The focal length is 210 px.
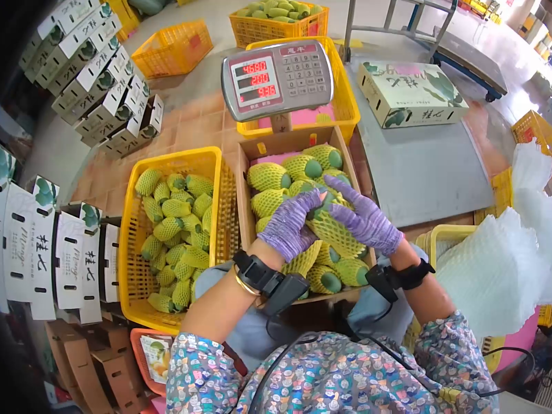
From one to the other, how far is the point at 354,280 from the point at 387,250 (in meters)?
0.178

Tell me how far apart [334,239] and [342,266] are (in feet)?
0.533

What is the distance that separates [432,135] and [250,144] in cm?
71.5

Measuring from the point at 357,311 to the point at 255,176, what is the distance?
424 mm

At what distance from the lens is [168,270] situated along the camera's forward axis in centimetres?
75.8

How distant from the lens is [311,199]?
277mm

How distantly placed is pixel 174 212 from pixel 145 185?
0.159 meters

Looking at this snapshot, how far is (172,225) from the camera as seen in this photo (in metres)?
0.736

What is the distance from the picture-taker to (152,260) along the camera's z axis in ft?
2.408

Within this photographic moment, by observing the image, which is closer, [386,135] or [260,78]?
[260,78]

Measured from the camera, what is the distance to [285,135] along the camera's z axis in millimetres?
562

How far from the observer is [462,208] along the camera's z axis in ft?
1.928

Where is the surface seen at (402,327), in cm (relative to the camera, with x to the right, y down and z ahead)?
(27.3, 27.5, 35.3)

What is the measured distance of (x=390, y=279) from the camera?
28.1 centimetres

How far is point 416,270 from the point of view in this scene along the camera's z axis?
0.247 m

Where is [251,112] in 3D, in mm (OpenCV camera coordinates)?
(-59, -207, 433)

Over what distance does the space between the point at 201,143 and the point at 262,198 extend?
2.403ft

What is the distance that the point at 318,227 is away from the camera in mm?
302

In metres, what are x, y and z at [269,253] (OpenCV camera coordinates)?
(-0.009, 0.061, 0.274)
